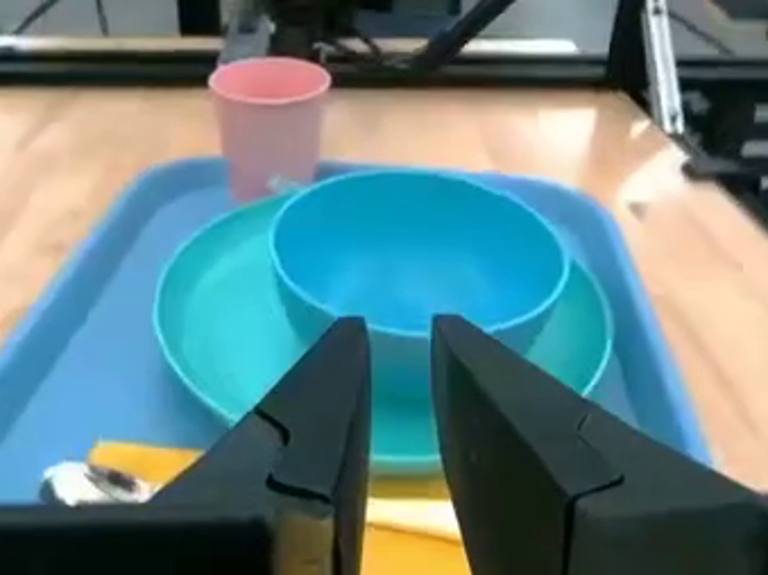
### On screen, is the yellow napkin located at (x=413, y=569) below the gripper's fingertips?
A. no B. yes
B

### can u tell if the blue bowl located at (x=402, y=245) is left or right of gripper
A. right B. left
A

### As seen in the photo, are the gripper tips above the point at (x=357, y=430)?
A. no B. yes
B

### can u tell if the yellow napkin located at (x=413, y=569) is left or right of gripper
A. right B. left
A

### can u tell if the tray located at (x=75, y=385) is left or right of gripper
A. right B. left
B

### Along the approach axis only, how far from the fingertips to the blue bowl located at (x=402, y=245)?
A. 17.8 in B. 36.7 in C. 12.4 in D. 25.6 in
C

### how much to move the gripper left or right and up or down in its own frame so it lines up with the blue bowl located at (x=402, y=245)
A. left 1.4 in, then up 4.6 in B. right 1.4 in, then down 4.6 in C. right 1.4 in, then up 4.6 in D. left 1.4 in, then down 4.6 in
B

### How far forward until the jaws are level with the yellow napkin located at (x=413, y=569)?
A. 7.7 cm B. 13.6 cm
B

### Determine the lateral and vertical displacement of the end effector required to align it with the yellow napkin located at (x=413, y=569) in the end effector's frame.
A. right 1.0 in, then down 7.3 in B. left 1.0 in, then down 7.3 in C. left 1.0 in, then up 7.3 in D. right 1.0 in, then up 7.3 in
A

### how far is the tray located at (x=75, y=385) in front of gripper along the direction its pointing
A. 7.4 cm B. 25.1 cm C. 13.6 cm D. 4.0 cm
B

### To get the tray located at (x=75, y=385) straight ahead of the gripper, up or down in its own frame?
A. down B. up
A

